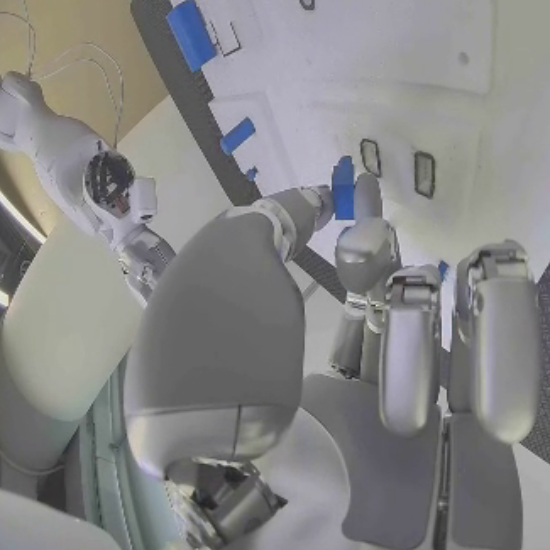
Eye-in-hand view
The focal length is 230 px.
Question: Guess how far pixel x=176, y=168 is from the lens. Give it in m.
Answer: 1.355 m.

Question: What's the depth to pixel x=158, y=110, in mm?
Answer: 1163 mm.

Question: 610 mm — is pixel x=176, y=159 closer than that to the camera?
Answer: No.

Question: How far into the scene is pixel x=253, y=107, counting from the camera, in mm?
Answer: 197 mm.

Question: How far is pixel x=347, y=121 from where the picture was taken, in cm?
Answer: 12.2 cm.

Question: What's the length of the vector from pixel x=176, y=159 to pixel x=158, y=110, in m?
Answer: 0.273 m.

